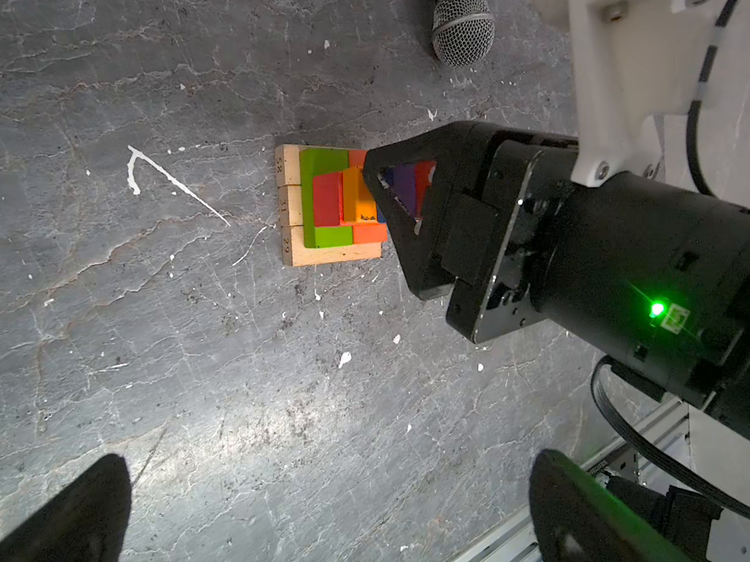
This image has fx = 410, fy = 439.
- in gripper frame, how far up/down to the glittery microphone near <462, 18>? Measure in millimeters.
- Go 89 mm up.
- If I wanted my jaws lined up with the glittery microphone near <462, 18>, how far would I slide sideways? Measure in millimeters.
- About 105 mm to the right, I think.
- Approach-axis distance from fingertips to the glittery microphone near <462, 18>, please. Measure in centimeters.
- 29.8 cm along the approach axis.
